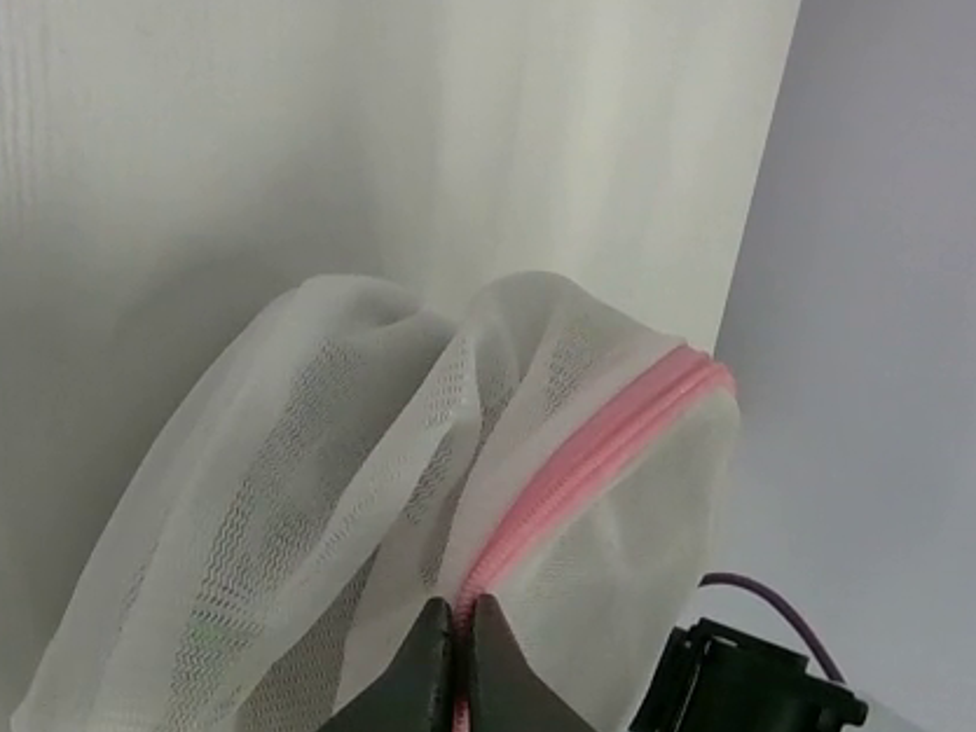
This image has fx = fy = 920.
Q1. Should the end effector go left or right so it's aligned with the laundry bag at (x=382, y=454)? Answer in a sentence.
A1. For alignment with the laundry bag at (x=382, y=454), the direction of travel is left.

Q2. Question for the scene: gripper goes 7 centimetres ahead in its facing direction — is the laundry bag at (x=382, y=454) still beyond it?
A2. No

